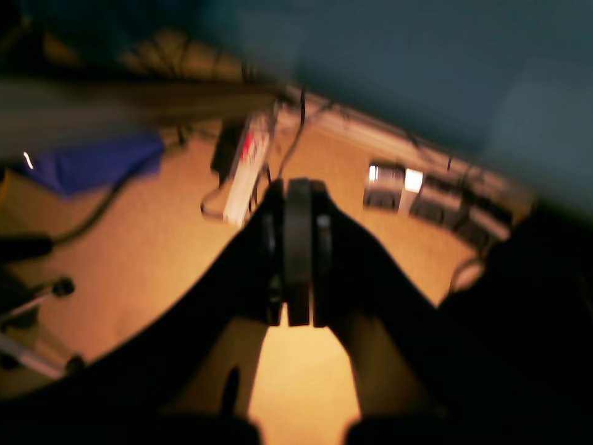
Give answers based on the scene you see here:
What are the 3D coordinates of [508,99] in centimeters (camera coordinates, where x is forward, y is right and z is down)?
(12.4, 7.9, -4.6)

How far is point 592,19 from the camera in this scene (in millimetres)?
109

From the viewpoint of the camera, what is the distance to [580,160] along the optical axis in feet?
0.411

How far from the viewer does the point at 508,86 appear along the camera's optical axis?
0.122 m

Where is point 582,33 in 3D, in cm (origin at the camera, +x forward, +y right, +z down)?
(11.1, 9.7, -6.4)

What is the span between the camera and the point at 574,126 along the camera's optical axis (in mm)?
122

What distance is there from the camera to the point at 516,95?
0.401 feet

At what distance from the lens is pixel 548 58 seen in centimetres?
11.6

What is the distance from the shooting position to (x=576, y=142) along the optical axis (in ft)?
0.404

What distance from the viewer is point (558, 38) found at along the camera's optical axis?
0.113m

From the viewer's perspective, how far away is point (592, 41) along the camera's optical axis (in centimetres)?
11.1
